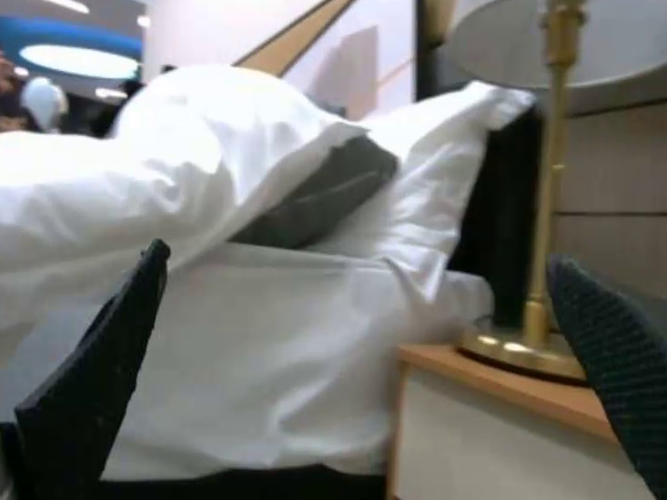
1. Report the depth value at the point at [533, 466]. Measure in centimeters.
About 45.3 cm.
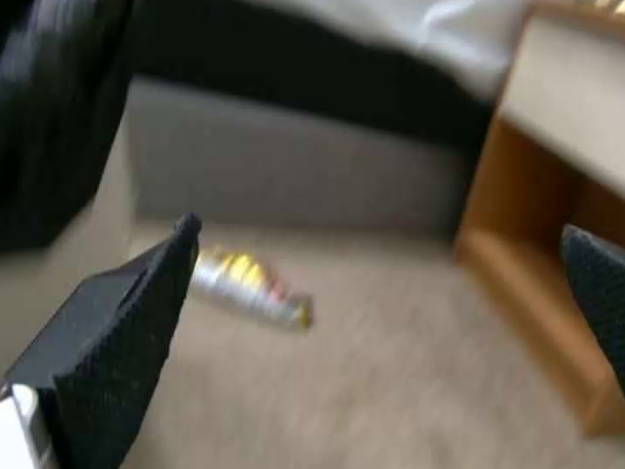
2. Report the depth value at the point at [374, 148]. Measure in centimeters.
About 82.6 cm.
